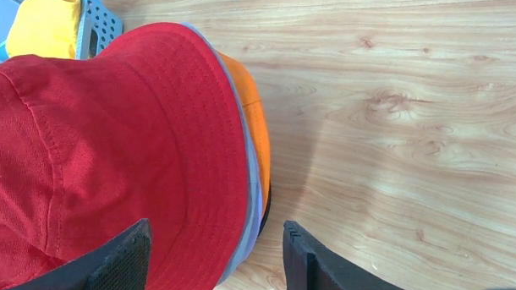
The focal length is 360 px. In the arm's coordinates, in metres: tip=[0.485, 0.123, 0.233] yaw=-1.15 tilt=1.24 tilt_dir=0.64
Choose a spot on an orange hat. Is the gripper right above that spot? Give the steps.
Orange hat: pixel (244, 83)
Where the gripper would land: (354, 268)
Gap right in the picture ≈ -0.030 m
Gap up in the picture ≈ 0.121 m
Picture right, in the arm's axes = (cos(yaw), sin(yaw)) = (cos(-1.15), sin(-1.15)) = (0.408, -0.913)
Picture up, in the arm's axes = (-sin(yaw), cos(yaw)) = (0.913, 0.408)
Move = gap right × picture right + gap up × picture up = -0.030 × (0.408, -0.913) + 0.121 × (0.913, 0.408) = (0.098, 0.077) m
Target = tip + move = (0.485, 0.123) + (0.098, 0.077) = (0.583, 0.200) m
Length of the move = √(0.098² + 0.077²) = 0.125 m
Lined up (within 0.02 m)? 0.125 ≥ 0.02, so no
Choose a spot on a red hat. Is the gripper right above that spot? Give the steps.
Red hat: pixel (75, 146)
Where the gripper would land: (354, 268)
Gap right in the picture ≈ -0.077 m
Gap up in the picture ≈ 0.048 m
Picture right, in the arm's axes = (cos(yaw), sin(yaw)) = (cos(-1.15), sin(-1.15)) = (0.408, -0.913)
Picture up, in the arm's axes = (-sin(yaw), cos(yaw)) = (0.913, 0.408)
Move = gap right × picture right + gap up × picture up = -0.077 × (0.408, -0.913) + 0.048 × (0.913, 0.408) = (0.012, 0.090) m
Target = tip + move = (0.485, 0.123) + (0.012, 0.090) = (0.497, 0.213) m
Length of the move = √(0.012² + 0.090²) = 0.091 m
Lined up (within 0.02 m)? 0.091 ≥ 0.02, so no
